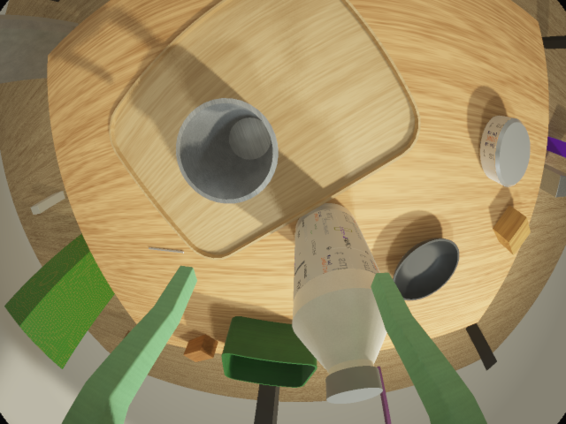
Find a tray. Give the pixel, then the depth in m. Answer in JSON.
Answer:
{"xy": [301, 91], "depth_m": 0.171}

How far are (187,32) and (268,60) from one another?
0.293 ft

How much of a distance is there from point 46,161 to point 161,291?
2.417m

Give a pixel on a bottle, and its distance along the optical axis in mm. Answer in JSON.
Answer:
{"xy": [338, 302], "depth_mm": 109}

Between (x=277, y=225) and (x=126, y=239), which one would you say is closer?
(x=277, y=225)

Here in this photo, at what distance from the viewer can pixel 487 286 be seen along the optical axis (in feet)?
0.886

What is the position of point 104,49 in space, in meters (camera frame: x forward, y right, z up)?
(0.146, -0.221, 0.201)

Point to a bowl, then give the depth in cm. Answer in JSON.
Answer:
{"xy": [426, 268], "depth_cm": 24.6}

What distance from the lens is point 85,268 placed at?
1029 mm

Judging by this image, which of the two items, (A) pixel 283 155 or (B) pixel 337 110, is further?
(A) pixel 283 155

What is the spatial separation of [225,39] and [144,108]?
11.1 centimetres

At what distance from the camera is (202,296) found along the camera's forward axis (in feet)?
0.973

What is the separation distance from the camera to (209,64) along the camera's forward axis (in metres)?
0.162

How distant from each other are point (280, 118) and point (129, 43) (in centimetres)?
20.7

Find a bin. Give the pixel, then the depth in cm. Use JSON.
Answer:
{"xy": [269, 348], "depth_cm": 26.5}

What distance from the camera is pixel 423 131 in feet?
0.583

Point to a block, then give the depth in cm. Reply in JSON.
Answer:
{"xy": [512, 230], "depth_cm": 18.1}

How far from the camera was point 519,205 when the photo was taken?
196 mm

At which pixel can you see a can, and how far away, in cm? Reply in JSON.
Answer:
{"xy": [505, 150], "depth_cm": 13.9}

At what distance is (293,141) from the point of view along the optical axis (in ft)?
0.629

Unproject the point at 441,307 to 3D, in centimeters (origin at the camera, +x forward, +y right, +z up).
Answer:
(29.1, 28.9, -17.4)

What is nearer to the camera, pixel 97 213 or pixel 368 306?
pixel 368 306

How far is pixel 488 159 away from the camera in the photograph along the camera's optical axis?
0.526 feet
